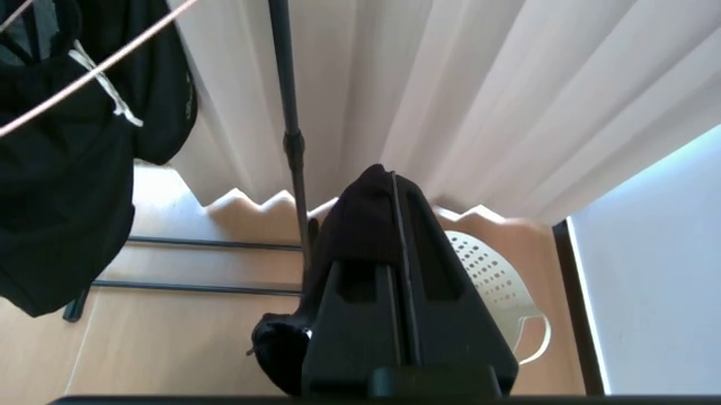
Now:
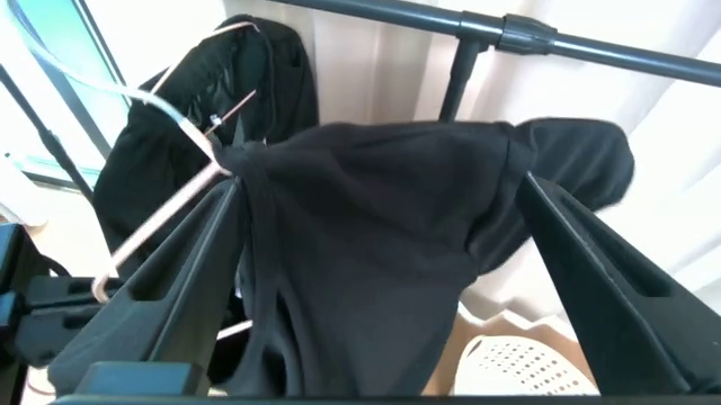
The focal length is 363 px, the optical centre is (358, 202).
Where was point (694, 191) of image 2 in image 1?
[592, 60]
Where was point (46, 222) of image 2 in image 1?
out of view
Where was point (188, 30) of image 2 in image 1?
out of view
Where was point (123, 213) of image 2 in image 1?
out of view
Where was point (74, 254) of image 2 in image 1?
out of view
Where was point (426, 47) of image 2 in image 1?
out of view
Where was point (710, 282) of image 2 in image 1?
[611, 153]
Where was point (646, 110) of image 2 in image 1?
out of view
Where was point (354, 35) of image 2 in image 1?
out of view
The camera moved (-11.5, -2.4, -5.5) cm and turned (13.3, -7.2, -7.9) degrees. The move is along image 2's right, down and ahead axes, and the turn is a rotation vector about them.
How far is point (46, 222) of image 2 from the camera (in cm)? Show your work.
In image 1: out of view, so can't triangulate
Depth ≈ 130.6 cm
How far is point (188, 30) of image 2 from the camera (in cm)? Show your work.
In image 1: out of view, so can't triangulate
Depth ≈ 96.8 cm
